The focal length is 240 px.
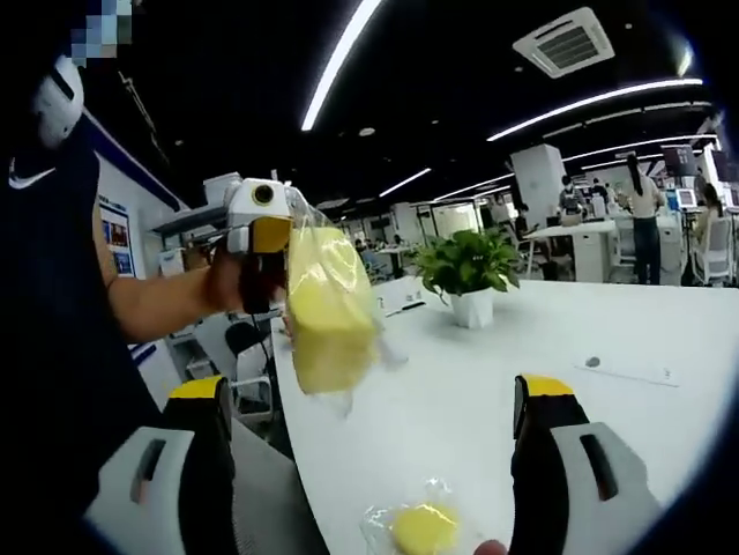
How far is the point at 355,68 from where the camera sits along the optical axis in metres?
1.752

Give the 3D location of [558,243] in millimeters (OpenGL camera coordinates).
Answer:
(2807, 442, -2839)

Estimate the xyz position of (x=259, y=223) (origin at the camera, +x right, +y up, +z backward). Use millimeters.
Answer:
(-84, 37, -167)

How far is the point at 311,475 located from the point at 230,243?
0.387 metres

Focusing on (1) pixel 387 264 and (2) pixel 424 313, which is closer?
(2) pixel 424 313

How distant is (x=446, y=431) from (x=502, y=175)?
5910mm

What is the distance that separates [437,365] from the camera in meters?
0.587

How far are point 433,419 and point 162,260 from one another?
8.251ft

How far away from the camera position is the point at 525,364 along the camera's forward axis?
456 millimetres

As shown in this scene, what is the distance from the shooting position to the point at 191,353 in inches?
79.59

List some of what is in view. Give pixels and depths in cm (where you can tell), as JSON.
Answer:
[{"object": "potted plant", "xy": [469, 272], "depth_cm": 64.0}, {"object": "pale yellow rectangular silicone block", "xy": [329, 306]}, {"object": "round yellow block", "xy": [424, 528]}, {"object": "white table", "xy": [508, 382], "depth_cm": 42.5}]

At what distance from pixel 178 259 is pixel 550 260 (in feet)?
15.795

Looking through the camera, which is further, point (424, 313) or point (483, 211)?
point (483, 211)

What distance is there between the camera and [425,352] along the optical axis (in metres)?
0.684

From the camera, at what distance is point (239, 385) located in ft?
3.487

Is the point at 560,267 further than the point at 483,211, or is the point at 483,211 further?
the point at 483,211

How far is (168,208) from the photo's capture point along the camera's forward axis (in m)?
2.353

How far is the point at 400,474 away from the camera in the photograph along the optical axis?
11.02 inches
